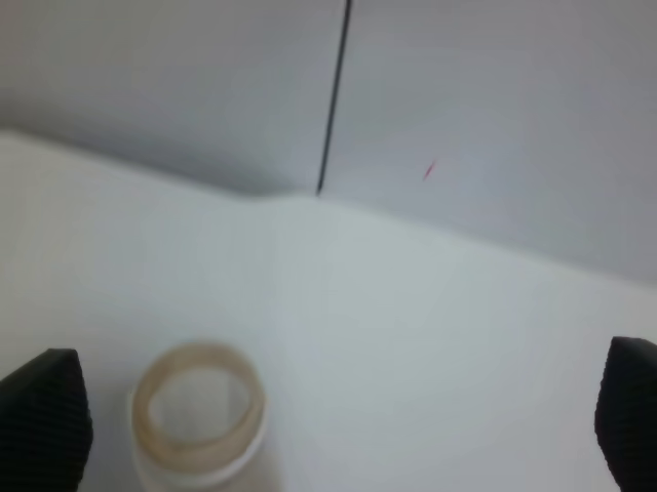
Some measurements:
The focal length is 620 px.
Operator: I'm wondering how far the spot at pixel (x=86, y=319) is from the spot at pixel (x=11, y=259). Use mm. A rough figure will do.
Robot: 72
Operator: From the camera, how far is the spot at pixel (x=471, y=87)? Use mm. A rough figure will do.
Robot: 396
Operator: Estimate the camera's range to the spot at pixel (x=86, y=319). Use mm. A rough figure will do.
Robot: 389
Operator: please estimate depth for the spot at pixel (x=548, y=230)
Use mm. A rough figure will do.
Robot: 472
